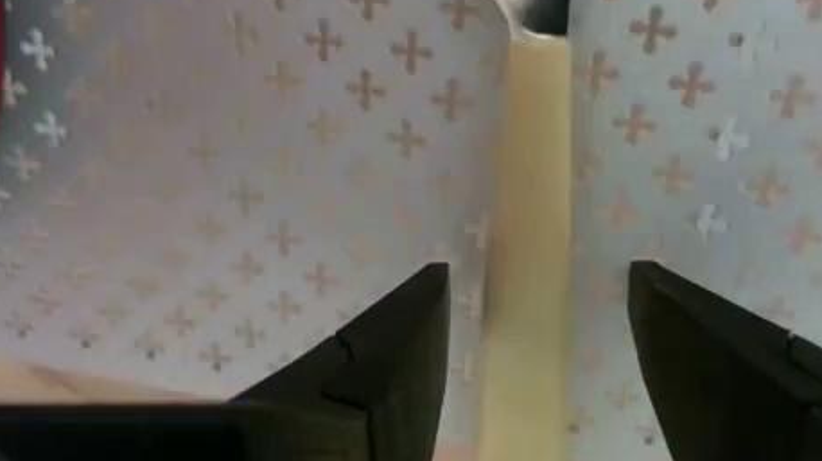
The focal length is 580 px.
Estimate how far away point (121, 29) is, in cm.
10.5
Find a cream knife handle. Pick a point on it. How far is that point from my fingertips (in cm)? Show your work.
Where the fingertips would meet: pixel (538, 284), depth ≈ 10.9 cm
Cream knife handle: pixel (528, 307), depth ≈ 10.4 cm
Forward = object depth − fingertip depth = 10.4 − 10.9 = -0.5 cm
Right of the fingertips ≈ -0.2 cm
Down from the fingertips ≈ 0.3 cm
Straight-line distance = √(forward² + right² + down²) = √((-0.5)² + (-0.2)² + 0.3²) = 0.6 cm
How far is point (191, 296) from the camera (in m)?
0.124
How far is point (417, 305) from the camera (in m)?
0.083
